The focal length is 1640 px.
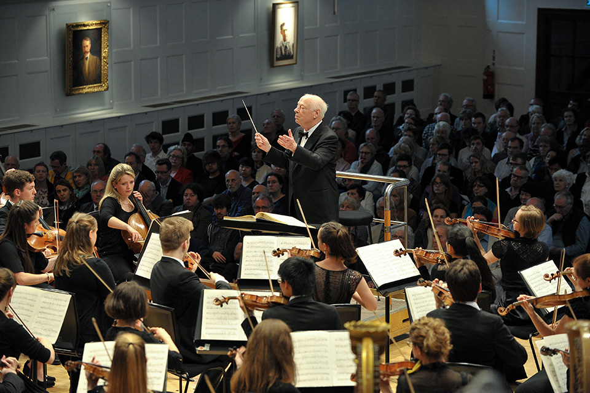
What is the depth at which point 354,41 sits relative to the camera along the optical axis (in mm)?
26859

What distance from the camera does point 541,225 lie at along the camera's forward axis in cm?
965

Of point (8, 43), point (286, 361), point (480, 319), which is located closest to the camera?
point (286, 361)

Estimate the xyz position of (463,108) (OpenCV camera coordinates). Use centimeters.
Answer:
(236, -122, 2297)

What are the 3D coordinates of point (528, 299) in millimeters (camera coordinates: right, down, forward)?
(1146, 507, 8047)

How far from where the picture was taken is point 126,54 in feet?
69.3

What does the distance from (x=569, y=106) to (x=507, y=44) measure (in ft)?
18.6

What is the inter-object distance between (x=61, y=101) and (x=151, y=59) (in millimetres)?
2204

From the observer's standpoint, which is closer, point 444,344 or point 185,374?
point 444,344

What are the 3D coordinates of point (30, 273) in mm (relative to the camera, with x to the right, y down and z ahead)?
(-1505, 439, 9344)

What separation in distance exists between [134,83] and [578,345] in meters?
17.1

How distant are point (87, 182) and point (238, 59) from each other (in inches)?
314

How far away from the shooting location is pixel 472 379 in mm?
6371

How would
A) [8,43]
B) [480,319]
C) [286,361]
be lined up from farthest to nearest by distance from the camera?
[8,43] → [480,319] → [286,361]

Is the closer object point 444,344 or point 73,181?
point 444,344

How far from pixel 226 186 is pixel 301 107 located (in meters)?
6.93

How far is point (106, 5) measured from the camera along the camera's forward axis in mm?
20391

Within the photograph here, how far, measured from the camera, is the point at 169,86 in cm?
2219

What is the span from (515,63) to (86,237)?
61.9 ft

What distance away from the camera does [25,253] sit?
9289mm

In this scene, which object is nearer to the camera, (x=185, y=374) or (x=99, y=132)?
(x=185, y=374)

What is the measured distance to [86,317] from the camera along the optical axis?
8680 millimetres

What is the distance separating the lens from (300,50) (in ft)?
82.7
